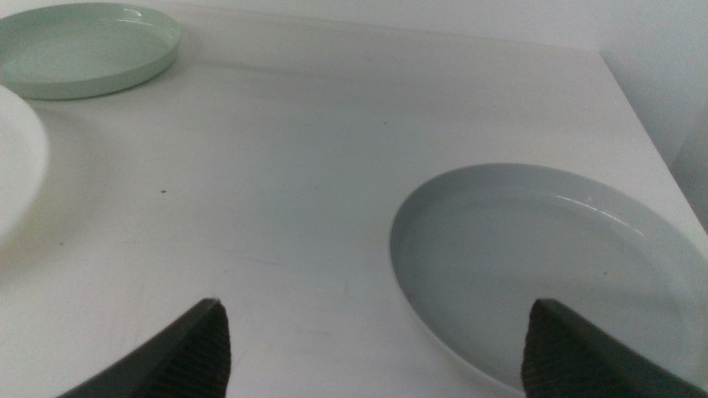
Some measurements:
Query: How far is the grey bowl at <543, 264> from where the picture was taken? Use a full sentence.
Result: The grey bowl at <543, 264> has a depth from the camera of 30.5cm.
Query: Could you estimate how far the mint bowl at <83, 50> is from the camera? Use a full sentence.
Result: The picture puts the mint bowl at <83, 50> at a depth of 49.5cm.
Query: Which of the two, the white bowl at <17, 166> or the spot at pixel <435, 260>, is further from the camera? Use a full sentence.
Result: Comparing the white bowl at <17, 166> with the spot at pixel <435, 260>, the object at greater depth is the white bowl at <17, 166>.
